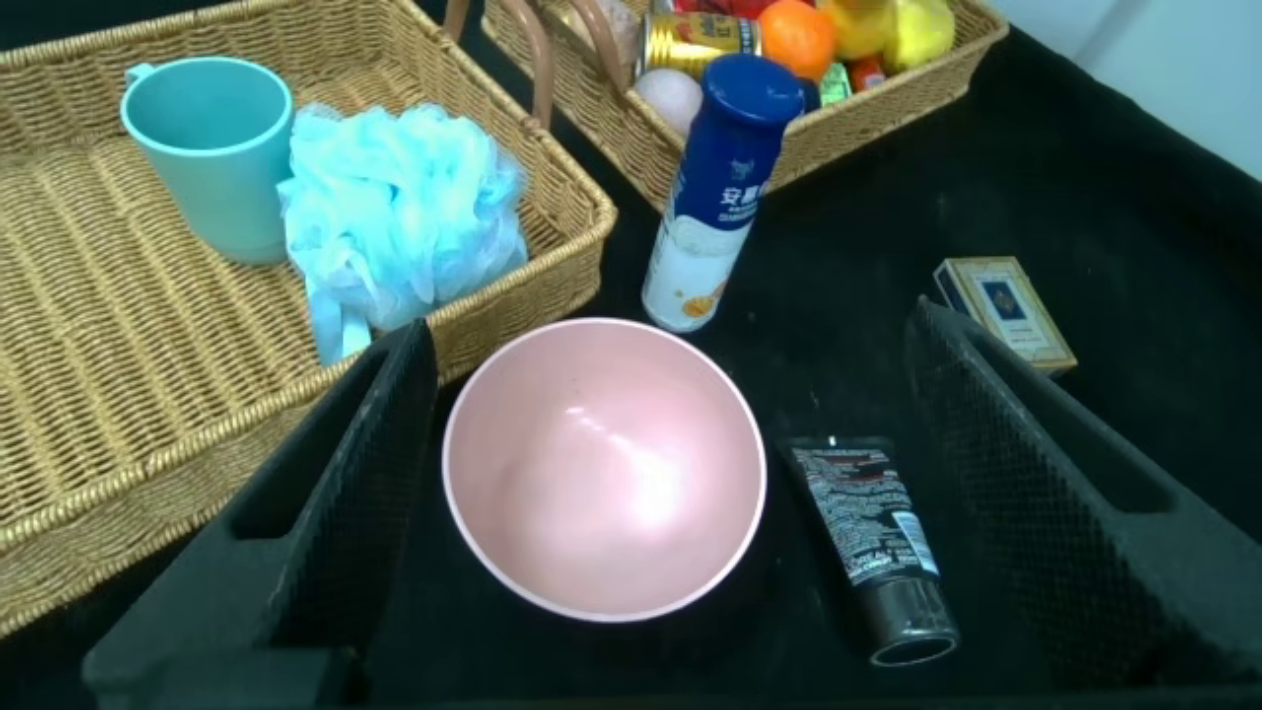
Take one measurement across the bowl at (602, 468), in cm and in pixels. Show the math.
True size ≈ 14.9 cm
Edges: (442, 470), (766, 470)
Size in the image = 766 - 442 = 324 px
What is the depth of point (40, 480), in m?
0.311
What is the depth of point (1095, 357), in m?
0.462
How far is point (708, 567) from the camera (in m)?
0.282
